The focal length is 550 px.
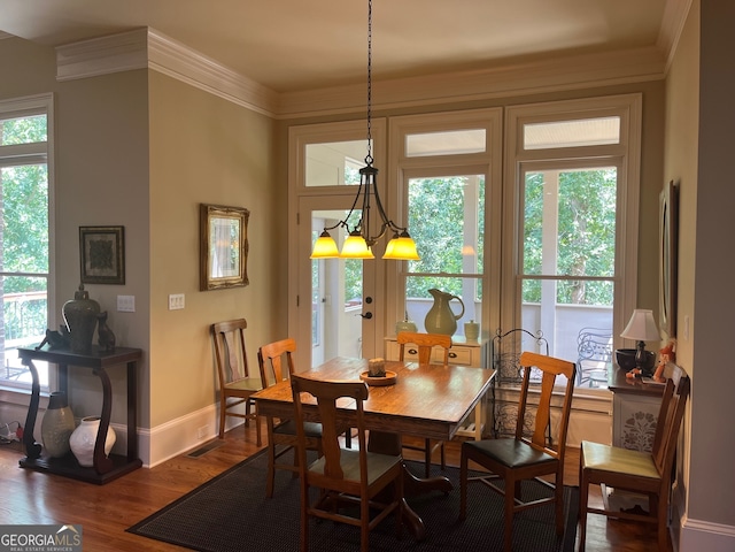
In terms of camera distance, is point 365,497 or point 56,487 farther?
point 56,487

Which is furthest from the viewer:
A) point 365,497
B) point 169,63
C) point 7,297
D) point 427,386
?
point 7,297

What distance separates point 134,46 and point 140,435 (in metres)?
2.66

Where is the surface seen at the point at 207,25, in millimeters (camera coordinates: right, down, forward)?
(-1032, -1609, 3518)

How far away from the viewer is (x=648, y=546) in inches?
109

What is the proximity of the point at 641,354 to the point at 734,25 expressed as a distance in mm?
1829

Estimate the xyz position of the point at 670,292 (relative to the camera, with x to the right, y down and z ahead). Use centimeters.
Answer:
(170, 9, 306)

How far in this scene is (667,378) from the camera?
9.40 feet

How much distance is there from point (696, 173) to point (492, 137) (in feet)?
6.69

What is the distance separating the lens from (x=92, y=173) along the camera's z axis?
154 inches

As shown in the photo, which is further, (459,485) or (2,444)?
(2,444)

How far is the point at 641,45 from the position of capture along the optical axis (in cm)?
379

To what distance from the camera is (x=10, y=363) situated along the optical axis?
4559mm

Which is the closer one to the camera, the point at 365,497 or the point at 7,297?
the point at 365,497

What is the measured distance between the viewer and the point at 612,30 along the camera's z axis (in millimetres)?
3557

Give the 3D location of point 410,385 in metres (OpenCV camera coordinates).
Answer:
(0.24, 0.62, 3.08)

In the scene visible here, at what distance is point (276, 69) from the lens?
4.35m

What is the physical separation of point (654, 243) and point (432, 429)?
2.49 meters

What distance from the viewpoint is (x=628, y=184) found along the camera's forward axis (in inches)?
157

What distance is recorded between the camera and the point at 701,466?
2.49 metres

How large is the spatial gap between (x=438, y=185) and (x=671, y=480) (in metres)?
2.73

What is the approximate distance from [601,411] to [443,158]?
2327mm

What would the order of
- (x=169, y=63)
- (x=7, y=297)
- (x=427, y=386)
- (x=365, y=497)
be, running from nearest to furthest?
(x=365, y=497) → (x=427, y=386) → (x=169, y=63) → (x=7, y=297)
